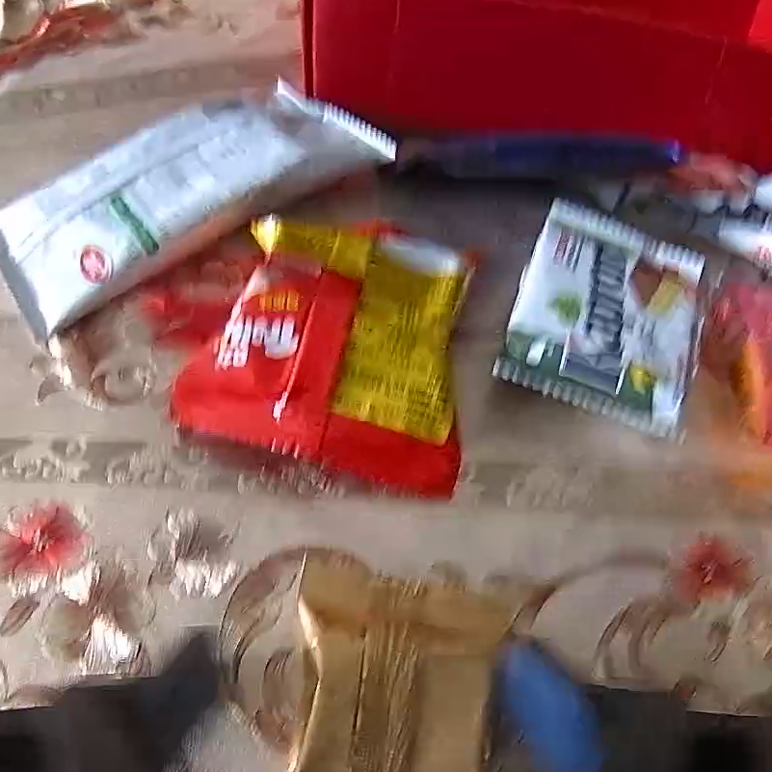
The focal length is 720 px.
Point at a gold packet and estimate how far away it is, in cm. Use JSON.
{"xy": [396, 654], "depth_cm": 14.4}
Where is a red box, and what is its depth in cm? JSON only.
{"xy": [439, 19], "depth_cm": 23.1}
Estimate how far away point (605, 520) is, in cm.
18.7
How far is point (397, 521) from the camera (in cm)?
18.2
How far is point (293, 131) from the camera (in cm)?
23.4
